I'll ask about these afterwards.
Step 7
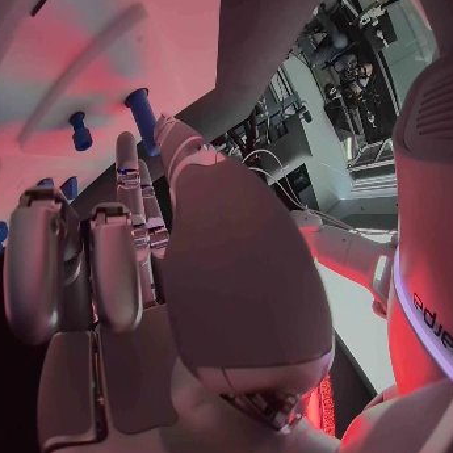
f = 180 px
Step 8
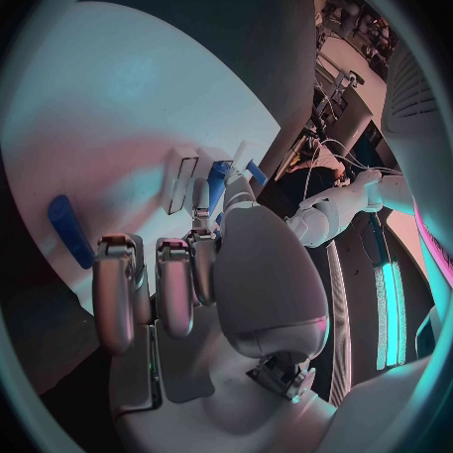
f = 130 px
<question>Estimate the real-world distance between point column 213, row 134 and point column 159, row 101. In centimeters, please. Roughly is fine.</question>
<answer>The distance is about 7cm.</answer>
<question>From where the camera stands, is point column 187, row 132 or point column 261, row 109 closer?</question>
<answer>I'd say point column 187, row 132.</answer>
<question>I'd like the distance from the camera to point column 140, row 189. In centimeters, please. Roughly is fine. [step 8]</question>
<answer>Approximately 9cm.</answer>
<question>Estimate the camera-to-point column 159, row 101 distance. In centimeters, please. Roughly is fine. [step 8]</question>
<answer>It's about 6cm away.</answer>
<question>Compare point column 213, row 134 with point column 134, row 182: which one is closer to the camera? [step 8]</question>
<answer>Point column 134, row 182 is nearer the lens.</answer>
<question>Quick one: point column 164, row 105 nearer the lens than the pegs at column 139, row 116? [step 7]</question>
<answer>no</answer>
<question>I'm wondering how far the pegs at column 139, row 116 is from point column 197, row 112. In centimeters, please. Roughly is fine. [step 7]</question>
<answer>Approximately 18cm.</answer>
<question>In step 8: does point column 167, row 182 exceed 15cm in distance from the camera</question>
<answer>no</answer>
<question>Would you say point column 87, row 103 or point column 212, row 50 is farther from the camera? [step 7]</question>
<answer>I'd go with point column 212, row 50.</answer>
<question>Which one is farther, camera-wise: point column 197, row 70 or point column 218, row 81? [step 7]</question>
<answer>Farther: point column 218, row 81</answer>
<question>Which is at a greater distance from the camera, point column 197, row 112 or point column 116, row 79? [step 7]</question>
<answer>Point column 197, row 112 is the more distant one.</answer>
